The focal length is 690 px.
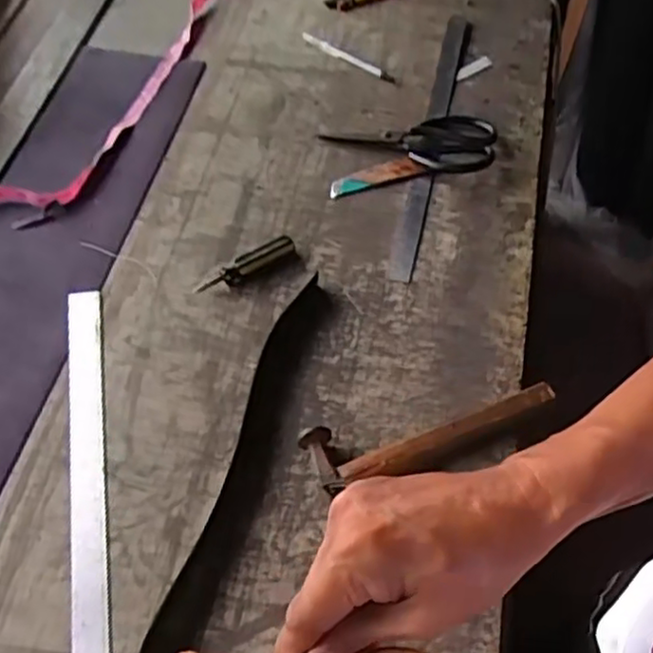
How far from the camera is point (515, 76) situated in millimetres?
978

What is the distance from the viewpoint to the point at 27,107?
106.5cm

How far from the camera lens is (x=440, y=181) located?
0.857 meters

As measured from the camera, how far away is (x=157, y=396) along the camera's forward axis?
71.9 centimetres

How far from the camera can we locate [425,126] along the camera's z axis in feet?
2.989

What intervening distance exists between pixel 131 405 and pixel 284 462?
0.161 m

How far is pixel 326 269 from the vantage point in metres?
0.798

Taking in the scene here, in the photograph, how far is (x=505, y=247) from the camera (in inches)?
31.19

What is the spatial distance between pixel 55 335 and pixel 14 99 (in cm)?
42.2

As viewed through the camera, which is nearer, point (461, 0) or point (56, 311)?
point (56, 311)

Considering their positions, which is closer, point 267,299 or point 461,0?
point 267,299

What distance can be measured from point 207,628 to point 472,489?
368mm

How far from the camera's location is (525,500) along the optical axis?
272mm

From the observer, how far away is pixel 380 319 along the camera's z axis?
29.31 inches

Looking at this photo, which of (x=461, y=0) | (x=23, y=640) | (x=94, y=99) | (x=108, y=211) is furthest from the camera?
(x=461, y=0)

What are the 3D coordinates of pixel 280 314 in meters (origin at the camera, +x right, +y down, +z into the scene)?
(-0.043, -0.007, 0.757)

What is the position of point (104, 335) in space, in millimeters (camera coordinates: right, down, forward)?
(-220, 17, 772)

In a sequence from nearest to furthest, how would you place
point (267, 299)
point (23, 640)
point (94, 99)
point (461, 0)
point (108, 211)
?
point (23, 640) → point (267, 299) → point (108, 211) → point (94, 99) → point (461, 0)

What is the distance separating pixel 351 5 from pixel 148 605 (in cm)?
87.3

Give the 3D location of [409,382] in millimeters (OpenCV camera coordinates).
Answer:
(85, 57, 690)

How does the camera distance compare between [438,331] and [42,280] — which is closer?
[438,331]

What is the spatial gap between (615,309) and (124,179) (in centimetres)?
134.8

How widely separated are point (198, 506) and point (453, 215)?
1.443 ft
